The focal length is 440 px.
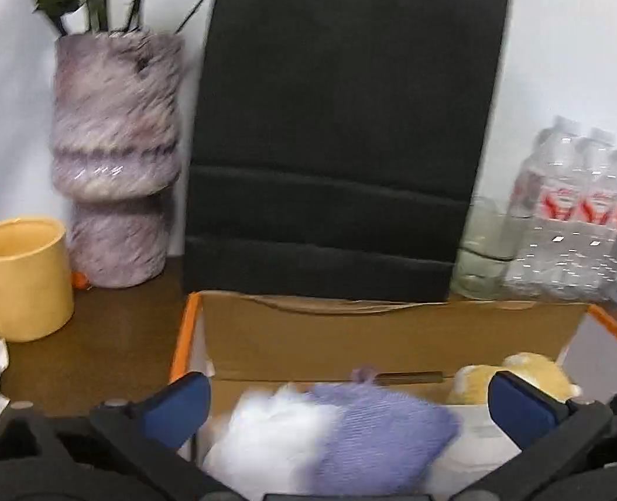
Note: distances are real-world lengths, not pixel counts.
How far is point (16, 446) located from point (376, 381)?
0.914 ft

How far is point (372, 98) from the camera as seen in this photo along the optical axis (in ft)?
1.148

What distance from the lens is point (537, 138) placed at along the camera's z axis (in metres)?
0.476

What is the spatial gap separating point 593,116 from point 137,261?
1.866ft

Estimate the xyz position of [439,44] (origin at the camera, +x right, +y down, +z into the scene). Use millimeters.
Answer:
(107, -176, 331)

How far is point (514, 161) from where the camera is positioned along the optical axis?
48.9 centimetres

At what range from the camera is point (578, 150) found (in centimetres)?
46.3

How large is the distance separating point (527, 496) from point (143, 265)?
41.2 cm

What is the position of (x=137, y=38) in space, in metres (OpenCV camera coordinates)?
(-0.144, -0.175, 0.312)

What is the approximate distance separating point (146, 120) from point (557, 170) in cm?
44.1

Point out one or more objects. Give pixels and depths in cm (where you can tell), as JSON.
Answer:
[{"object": "tabletop", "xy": [107, 321], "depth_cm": 35.6}, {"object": "yellow mug", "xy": [22, 280], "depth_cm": 29.0}, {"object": "purple pouch", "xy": [381, 438]}]

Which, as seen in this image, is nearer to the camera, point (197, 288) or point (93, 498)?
point (93, 498)

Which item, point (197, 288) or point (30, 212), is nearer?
point (197, 288)

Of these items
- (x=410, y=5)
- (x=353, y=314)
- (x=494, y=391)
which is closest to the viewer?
(x=494, y=391)

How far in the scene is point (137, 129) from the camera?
34.8cm

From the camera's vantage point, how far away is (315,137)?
361mm

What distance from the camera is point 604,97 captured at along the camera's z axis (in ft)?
1.471

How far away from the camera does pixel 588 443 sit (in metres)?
0.068
